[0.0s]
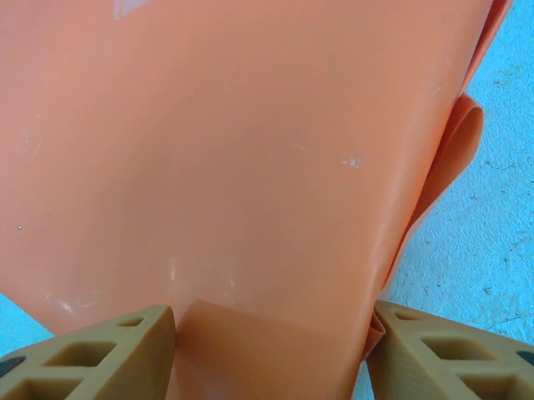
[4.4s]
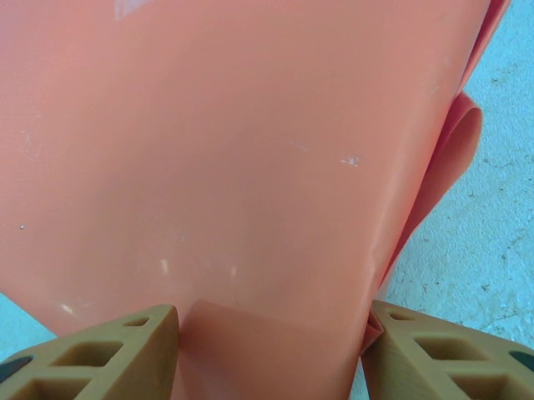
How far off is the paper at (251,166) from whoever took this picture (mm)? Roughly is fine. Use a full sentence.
The paper at (251,166) lies at roughly 89 mm from the camera.

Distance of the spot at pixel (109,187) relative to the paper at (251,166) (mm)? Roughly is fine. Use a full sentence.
From the paper at (251,166) to the spot at pixel (109,187) it is 55 mm.

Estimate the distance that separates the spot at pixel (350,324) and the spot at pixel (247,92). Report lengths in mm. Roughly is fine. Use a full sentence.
The distance of the spot at pixel (350,324) from the spot at pixel (247,92) is about 66 mm.

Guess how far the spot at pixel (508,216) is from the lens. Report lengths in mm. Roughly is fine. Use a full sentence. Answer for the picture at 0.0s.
From where the picture was taken, the spot at pixel (508,216) is about 124 mm away.

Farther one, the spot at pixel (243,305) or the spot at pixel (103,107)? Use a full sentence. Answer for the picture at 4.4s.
Between the spot at pixel (243,305) and the spot at pixel (103,107), the one lying at greater depth is the spot at pixel (103,107).

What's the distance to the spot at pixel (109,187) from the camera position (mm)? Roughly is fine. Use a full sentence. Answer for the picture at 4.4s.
The spot at pixel (109,187) lies at roughly 112 mm from the camera.

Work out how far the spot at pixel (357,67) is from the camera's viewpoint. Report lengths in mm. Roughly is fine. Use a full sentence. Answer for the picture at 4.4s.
The spot at pixel (357,67) is at a depth of 80 mm.

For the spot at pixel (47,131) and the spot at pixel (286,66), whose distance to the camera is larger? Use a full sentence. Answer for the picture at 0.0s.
Ranking the spot at pixel (47,131) and the spot at pixel (286,66) by depth, the farther comes out as the spot at pixel (47,131).

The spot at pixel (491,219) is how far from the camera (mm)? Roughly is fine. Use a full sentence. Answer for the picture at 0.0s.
From the lens, the spot at pixel (491,219) is about 126 mm away.

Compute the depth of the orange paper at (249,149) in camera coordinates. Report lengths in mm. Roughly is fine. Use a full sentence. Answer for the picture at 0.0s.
Seen from the camera, the orange paper at (249,149) lies at a depth of 90 mm.

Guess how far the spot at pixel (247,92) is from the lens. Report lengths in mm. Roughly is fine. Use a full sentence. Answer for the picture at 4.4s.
The camera's distance to the spot at pixel (247,92) comes out to 93 mm.

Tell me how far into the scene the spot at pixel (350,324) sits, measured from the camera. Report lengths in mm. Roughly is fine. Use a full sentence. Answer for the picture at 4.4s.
The spot at pixel (350,324) is at a depth of 73 mm.

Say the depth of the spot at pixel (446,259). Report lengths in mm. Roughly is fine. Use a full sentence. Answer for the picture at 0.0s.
The photo places the spot at pixel (446,259) at a depth of 130 mm.

